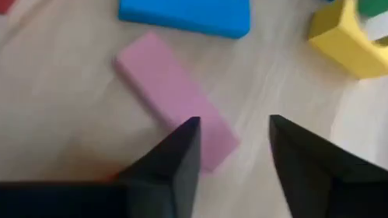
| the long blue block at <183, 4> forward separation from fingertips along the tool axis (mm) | 47 |
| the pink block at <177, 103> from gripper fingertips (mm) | 40 |
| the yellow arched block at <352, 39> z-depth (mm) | 166 |
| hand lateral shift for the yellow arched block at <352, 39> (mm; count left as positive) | -85 |
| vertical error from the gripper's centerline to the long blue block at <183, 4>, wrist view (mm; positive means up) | 47 |
